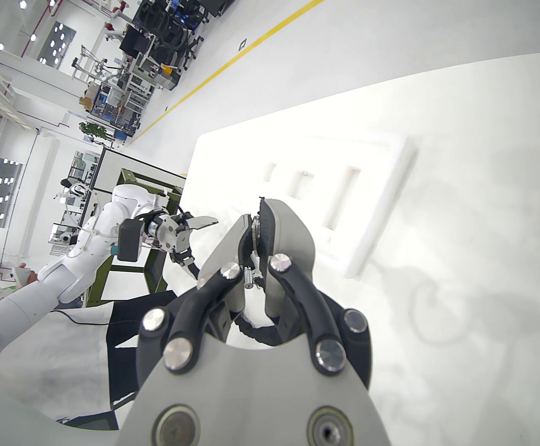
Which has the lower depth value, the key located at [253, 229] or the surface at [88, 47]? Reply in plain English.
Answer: Between the key located at [253, 229] and the surface at [88, 47], the lens is nearest to the key located at [253, 229].
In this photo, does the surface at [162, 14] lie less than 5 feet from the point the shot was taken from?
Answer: No.
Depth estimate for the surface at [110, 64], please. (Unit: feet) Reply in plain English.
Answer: From where the picture was taken, the surface at [110, 64] is about 14.9 feet away.
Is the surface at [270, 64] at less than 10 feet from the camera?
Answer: Yes.
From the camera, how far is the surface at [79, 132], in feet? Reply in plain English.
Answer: The estimated depth of the surface at [79, 132] from the camera is 16.3 feet.
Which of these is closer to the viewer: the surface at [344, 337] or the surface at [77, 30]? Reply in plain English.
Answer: In the depth comparison of the surface at [344, 337] and the surface at [77, 30], the closer one is the surface at [344, 337].
